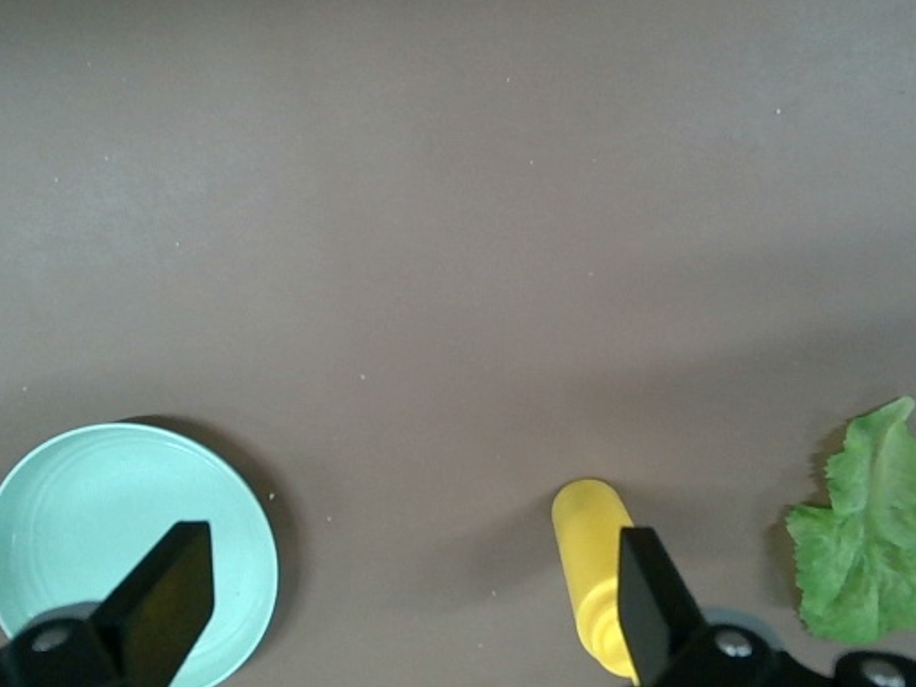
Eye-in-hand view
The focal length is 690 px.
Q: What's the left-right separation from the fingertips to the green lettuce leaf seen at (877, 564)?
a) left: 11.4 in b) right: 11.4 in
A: b
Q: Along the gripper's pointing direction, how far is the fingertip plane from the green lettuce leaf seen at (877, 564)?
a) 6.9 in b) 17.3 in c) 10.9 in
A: c
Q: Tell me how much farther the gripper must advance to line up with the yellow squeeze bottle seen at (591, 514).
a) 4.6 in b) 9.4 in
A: b
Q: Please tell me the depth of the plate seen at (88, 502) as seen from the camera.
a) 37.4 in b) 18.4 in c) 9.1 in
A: b
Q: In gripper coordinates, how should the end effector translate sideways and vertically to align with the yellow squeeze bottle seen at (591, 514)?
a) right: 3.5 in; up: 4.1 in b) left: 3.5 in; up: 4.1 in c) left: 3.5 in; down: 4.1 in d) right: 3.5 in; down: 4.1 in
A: d
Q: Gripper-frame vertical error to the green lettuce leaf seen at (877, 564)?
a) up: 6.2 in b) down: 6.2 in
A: b
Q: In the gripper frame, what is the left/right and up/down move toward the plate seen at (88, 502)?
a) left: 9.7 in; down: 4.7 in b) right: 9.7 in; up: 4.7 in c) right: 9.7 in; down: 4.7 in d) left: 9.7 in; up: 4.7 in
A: a
